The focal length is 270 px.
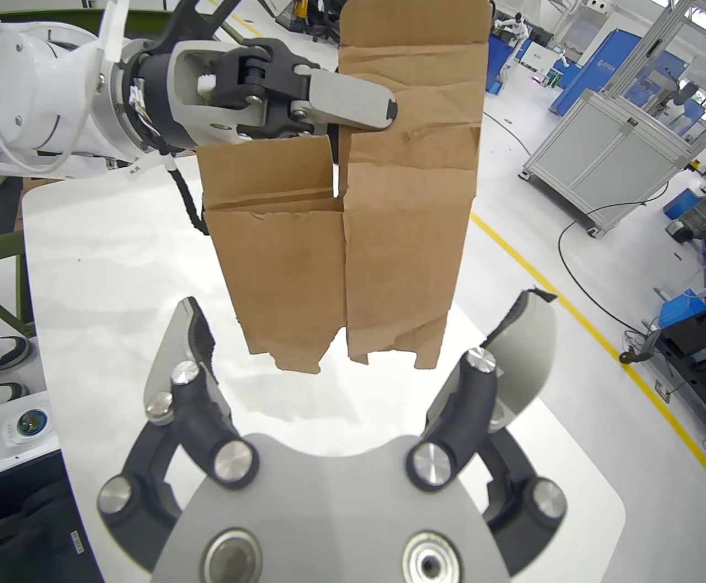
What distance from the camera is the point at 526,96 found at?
4710 mm

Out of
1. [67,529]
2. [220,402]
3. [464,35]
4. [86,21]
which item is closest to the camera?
[220,402]

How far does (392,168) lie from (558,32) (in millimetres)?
7657

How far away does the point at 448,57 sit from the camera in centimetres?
13.1

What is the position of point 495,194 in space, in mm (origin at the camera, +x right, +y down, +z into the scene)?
(1381, -806, 2261)

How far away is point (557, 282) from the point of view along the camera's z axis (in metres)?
1.760

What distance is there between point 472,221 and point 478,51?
2036 mm

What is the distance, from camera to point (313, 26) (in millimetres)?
3375

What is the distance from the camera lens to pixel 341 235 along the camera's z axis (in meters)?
0.148

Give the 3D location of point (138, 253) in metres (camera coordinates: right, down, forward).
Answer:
(-0.315, -0.051, 0.414)

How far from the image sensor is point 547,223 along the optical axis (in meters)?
2.224

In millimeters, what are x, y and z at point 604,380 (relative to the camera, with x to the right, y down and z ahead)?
(1475, 522, 1346)

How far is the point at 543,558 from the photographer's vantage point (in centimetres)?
31.0

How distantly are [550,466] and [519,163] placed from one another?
3.427 m

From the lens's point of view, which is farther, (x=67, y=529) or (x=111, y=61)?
(x=67, y=529)

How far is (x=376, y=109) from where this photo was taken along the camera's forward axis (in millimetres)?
138

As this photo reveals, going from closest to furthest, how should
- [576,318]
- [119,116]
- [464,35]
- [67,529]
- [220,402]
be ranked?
[220,402], [464,35], [119,116], [67,529], [576,318]

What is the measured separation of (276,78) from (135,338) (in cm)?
36.8

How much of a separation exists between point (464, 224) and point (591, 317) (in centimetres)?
219.6

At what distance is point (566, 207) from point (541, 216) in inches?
22.93

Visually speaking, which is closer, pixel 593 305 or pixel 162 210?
pixel 162 210

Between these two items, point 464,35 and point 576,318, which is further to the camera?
point 576,318

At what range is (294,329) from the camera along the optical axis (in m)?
0.189
